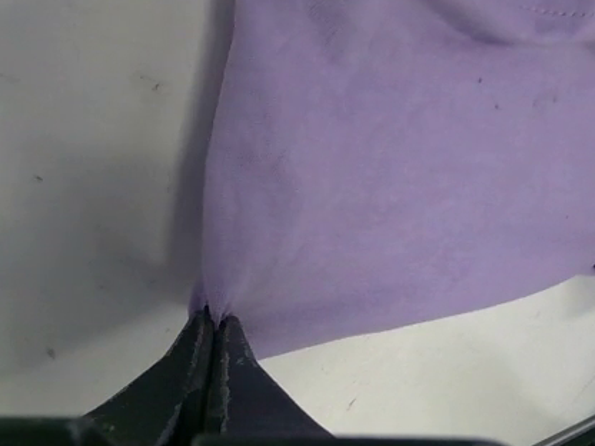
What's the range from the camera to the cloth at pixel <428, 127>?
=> It's 0.189 metres away.
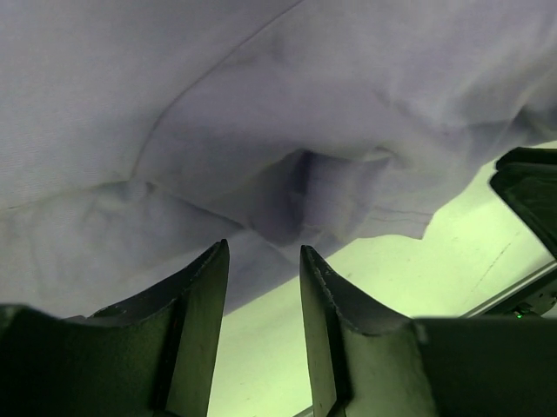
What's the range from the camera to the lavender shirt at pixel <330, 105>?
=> It's 0.140 metres away.
